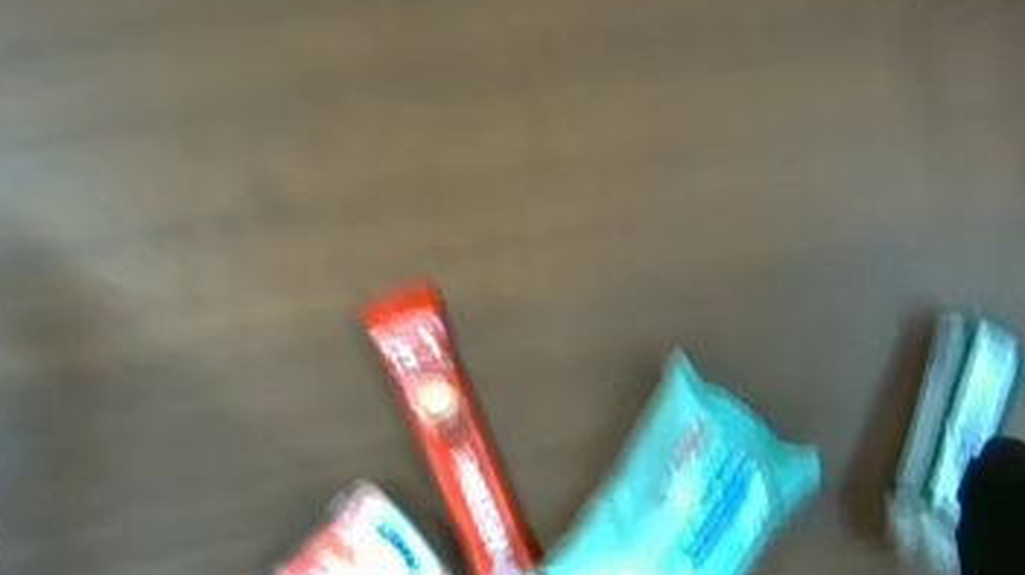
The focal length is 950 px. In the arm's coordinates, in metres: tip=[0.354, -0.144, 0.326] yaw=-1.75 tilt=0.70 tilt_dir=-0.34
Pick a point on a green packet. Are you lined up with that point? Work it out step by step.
Green packet: pixel (652, 564)
Going straight down, the gripper lands at: (370, 411)
Offset right in the image ~ 0.116 m
Offset up in the image ~ -0.060 m
Image right, in the arm's axes = (cos(yaw), sin(yaw)) = (cos(-1.75), sin(-1.75)) = (-0.178, -0.984)
Image up, in the arm's axes = (-sin(yaw), cos(yaw)) = (0.984, -0.178)
Move = offset right * image right + offset up * image up = 0.116 * (-0.178, -0.984) + (-0.060) * (0.984, -0.178) = (-0.080, -0.103) m
Target = tip + move = (0.354, -0.144) + (-0.080, -0.103) = (0.274, -0.247) m
Length of the move = sqrt((-0.080)**2 + (-0.103)**2) = 0.130 m
Lined up (within 0.02 m)? 0.130 >= 0.02, so no
